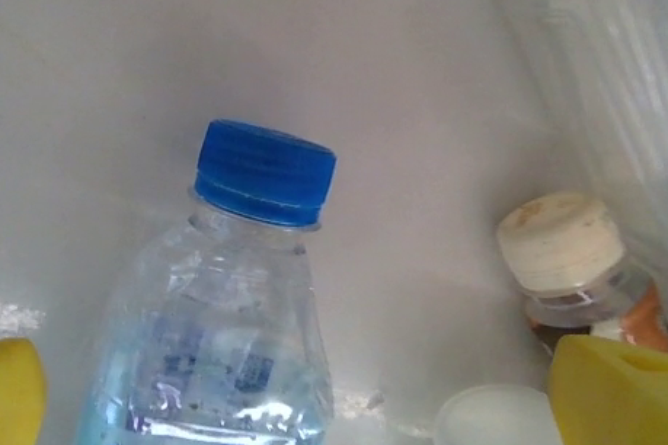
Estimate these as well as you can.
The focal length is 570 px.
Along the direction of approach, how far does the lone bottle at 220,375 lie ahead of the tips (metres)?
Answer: About 0.022 metres.
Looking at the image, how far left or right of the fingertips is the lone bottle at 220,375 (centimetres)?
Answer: Left by 1.6 centimetres.
